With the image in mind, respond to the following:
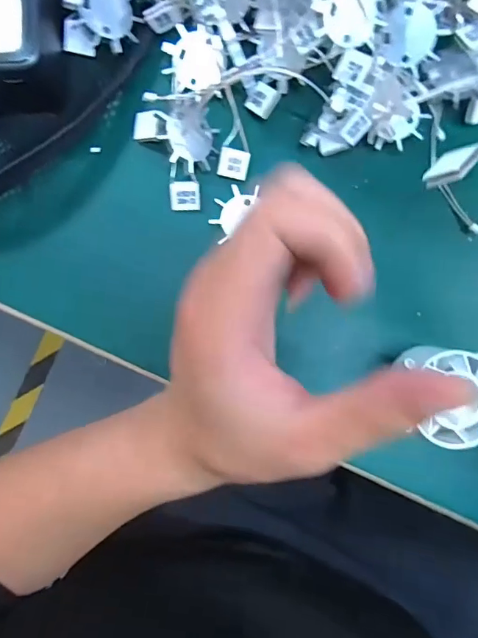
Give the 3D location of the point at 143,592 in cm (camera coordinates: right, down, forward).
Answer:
(-6.6, 18.7, 31.5)

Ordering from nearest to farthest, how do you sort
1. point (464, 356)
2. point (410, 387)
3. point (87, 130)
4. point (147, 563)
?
point (410, 387), point (464, 356), point (87, 130), point (147, 563)

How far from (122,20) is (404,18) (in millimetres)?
150

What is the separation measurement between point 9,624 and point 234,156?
28.1 centimetres

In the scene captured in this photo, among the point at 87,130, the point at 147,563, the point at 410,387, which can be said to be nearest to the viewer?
the point at 410,387

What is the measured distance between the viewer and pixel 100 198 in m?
0.271

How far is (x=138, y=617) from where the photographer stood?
0.303 meters

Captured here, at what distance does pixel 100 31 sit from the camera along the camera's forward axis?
243 mm

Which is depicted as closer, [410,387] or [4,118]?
[410,387]

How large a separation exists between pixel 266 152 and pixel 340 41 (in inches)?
2.60

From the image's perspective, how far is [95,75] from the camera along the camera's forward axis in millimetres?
263

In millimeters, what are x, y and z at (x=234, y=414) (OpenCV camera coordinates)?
(-2, 34, 166)

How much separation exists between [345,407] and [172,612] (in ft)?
0.824

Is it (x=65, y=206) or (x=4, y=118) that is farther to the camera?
(x=65, y=206)

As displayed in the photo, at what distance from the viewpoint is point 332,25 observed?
0.754 feet

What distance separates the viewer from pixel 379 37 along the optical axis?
243 millimetres

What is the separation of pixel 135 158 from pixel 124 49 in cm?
5.7

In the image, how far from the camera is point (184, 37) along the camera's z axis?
0.251 meters

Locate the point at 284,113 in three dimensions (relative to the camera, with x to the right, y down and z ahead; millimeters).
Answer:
(27, -119, 267)

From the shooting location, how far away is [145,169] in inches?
10.61

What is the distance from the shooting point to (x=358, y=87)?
244 mm

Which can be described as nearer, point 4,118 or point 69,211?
point 4,118

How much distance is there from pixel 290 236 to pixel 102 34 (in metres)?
0.184
